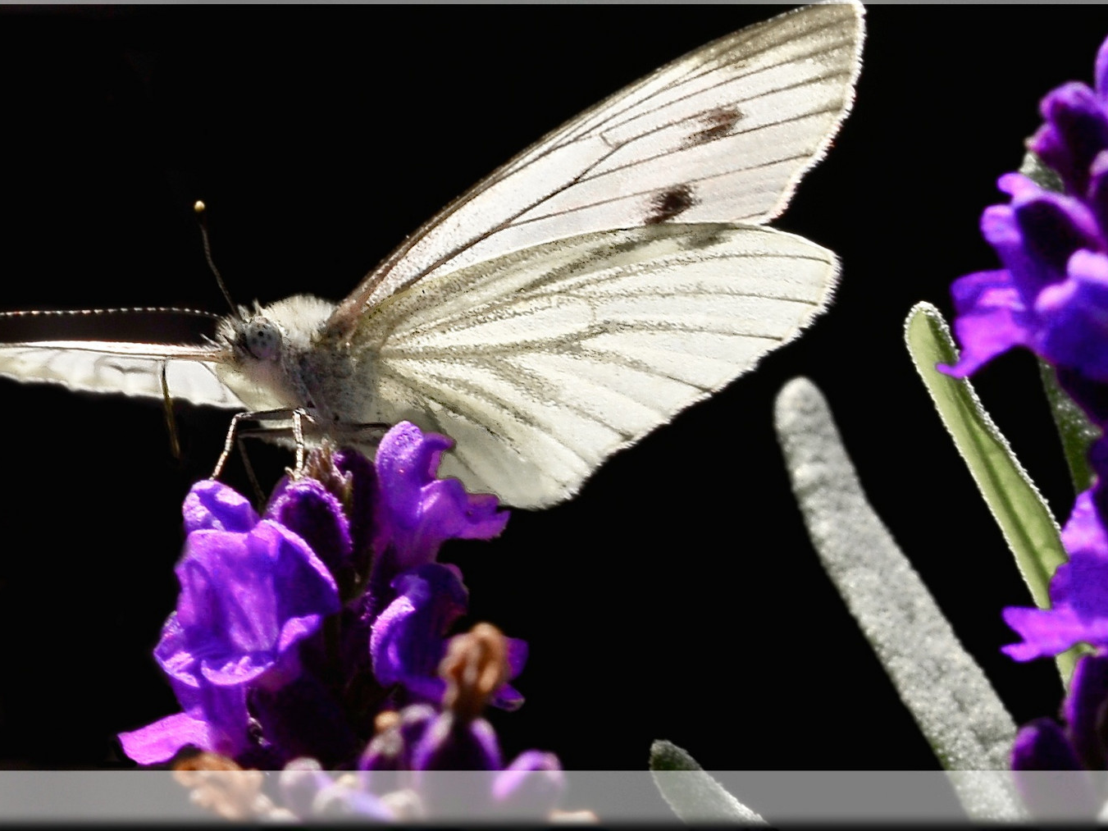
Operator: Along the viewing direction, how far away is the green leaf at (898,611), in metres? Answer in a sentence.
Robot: In camera coordinates, the green leaf at (898,611) has a depth of 0.104 m.
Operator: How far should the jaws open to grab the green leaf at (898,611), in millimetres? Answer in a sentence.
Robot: Side to side, the width of the green leaf at (898,611) is about 4 mm.
